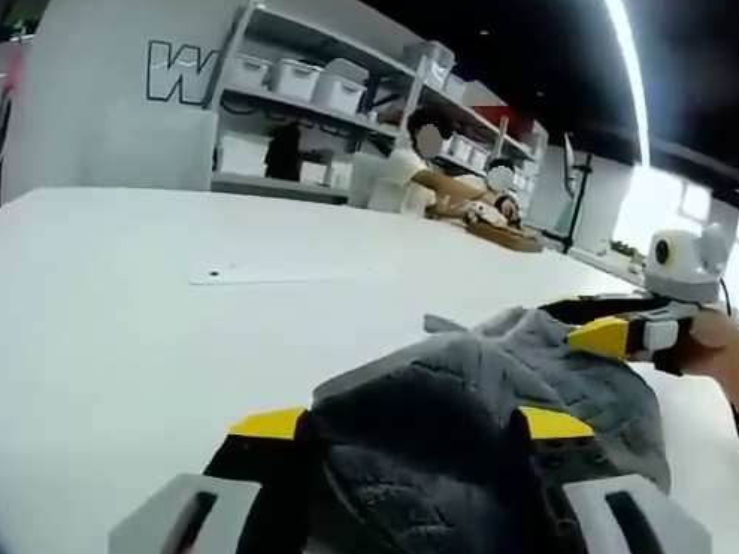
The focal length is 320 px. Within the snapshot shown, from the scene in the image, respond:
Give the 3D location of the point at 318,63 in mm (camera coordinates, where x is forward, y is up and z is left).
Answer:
(2182, 1767, 480)

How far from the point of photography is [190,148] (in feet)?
2.659

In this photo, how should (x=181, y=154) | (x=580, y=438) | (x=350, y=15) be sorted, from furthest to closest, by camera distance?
1. (x=350, y=15)
2. (x=181, y=154)
3. (x=580, y=438)

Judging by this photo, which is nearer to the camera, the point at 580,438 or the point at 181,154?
the point at 580,438

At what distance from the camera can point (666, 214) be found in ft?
11.332

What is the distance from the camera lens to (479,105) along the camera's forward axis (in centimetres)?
368.9

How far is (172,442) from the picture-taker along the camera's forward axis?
122 millimetres

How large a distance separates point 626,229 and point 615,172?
3.455ft

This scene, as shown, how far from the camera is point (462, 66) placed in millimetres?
3196

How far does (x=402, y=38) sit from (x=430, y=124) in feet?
6.465

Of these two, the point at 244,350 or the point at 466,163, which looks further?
the point at 466,163

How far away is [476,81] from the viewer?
3522 millimetres

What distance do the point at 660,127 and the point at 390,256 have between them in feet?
15.591

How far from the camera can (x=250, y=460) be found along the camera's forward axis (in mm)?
74

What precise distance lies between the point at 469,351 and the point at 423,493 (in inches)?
2.36

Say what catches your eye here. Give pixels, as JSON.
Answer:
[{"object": "white table", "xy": [105, 318]}]

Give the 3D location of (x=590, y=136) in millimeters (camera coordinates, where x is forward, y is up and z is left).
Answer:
(3945, 2389, -3625)

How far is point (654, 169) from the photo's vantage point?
11.567ft
